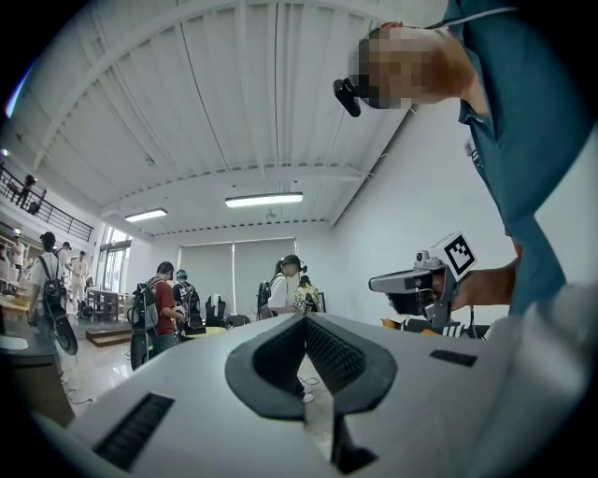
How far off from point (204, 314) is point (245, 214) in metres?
2.769

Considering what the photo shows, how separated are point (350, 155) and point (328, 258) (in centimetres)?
244.5

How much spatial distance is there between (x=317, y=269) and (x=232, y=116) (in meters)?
3.300

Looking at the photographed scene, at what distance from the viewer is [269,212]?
98.30 inches

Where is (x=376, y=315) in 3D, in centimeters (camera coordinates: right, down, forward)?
(128.7, 127.2, 211.7)

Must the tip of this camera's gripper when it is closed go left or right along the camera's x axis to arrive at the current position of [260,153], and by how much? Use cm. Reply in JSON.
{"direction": "left", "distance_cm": 49.5}

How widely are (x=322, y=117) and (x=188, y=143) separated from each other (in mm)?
1578

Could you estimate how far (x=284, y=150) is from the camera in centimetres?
162.8

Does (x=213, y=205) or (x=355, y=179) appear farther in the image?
(x=213, y=205)

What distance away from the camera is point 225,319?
276.9cm

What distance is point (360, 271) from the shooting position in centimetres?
262.5

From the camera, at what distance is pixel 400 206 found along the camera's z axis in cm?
150.4

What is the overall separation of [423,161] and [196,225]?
14.628 feet

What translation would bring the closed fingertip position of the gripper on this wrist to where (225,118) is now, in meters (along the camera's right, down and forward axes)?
(-0.783, -1.322, 0.968)

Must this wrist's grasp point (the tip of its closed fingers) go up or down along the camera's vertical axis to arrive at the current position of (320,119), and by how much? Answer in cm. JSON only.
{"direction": "up", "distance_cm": 138.3}

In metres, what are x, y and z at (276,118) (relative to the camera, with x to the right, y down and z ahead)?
(-0.262, -1.292, 1.195)

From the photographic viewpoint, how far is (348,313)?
3142mm

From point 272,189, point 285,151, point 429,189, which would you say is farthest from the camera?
point 272,189

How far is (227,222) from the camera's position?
327.0 centimetres

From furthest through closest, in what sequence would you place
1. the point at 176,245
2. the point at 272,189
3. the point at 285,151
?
1. the point at 176,245
2. the point at 272,189
3. the point at 285,151

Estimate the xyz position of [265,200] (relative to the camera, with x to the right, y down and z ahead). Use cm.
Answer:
(-51.9, -60.6, 200.6)

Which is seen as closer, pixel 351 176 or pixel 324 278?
pixel 351 176

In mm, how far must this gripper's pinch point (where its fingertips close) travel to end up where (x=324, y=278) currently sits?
3461

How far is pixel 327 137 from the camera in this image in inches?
58.72

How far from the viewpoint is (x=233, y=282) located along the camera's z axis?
3.338m

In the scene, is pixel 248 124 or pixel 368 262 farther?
pixel 368 262

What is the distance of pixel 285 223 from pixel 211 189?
6.660 ft
